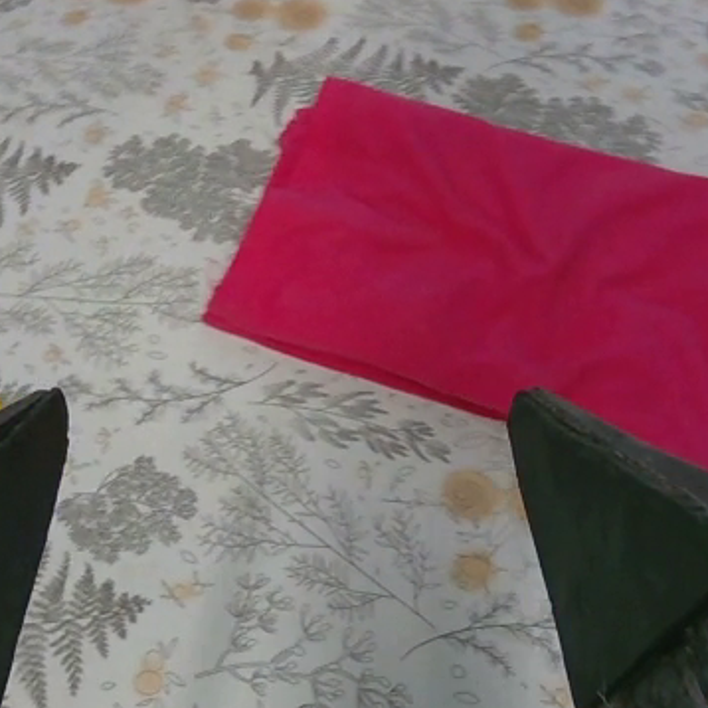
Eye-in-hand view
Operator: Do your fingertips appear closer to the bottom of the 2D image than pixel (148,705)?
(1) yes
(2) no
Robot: (2) no
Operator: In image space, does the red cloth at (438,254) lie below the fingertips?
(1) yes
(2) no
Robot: (2) no
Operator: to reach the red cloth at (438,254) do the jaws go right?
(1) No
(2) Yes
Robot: (2) Yes
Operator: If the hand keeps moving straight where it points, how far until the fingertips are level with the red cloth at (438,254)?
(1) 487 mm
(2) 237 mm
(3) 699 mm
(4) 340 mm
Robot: (2) 237 mm
